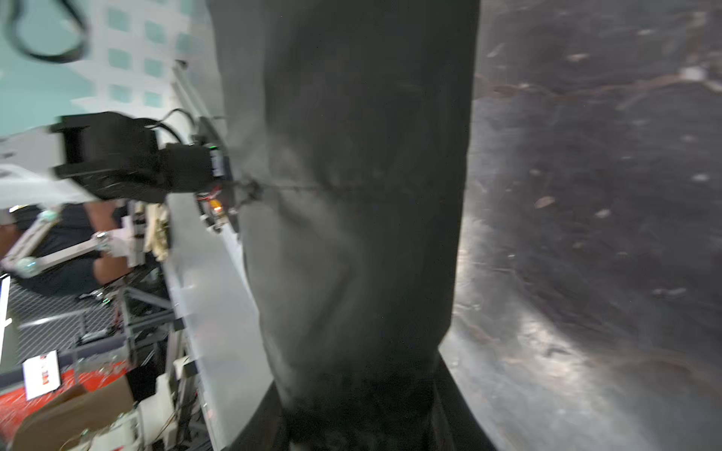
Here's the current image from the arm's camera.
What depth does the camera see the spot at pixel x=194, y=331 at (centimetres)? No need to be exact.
Approx. 60 centimetres.
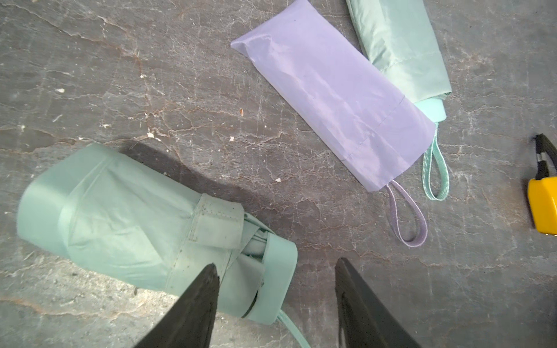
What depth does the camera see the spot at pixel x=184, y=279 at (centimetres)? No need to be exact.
Approx. 11 centimetres.
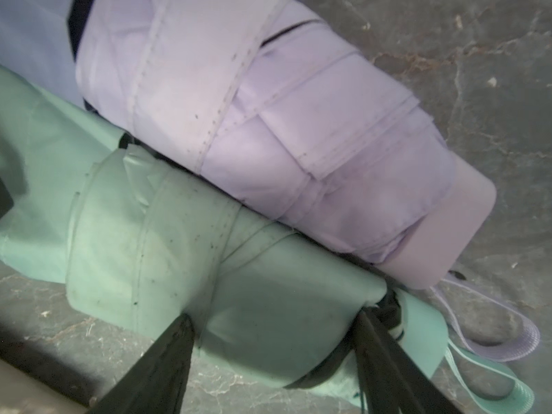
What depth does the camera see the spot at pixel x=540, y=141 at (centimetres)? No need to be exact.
Approx. 11 centimetres.
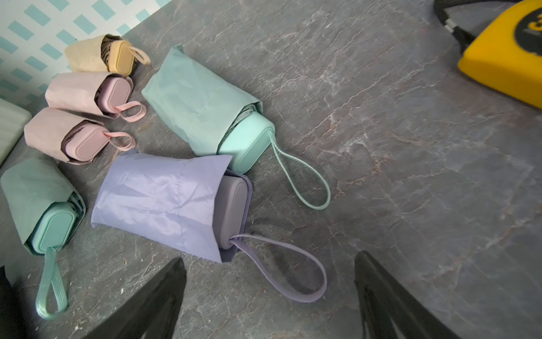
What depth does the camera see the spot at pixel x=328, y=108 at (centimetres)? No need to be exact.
Approx. 17 centimetres.
